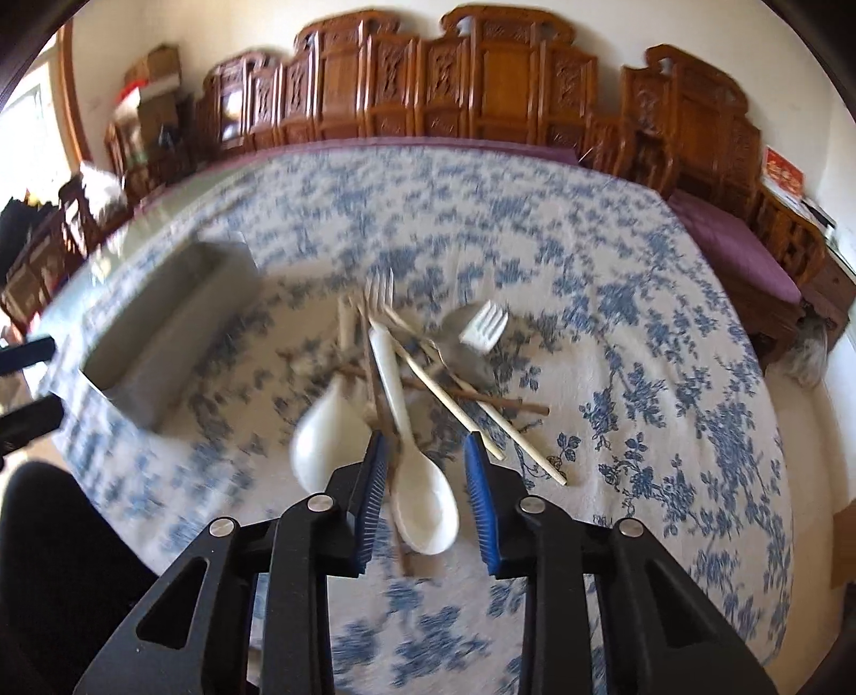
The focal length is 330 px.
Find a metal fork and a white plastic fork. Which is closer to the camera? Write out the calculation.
Metal fork: pixel (378, 285), depth ≈ 30.3 cm
White plastic fork: pixel (484, 326), depth ≈ 24.1 cm
Compare the depths: 24.1 < 30.3
Closer to the camera: white plastic fork
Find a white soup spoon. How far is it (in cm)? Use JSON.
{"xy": [326, 433], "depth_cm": 18.2}
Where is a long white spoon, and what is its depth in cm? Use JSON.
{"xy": [422, 503], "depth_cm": 16.7}
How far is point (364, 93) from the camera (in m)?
1.040
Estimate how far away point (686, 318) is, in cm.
26.9
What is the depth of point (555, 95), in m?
0.863
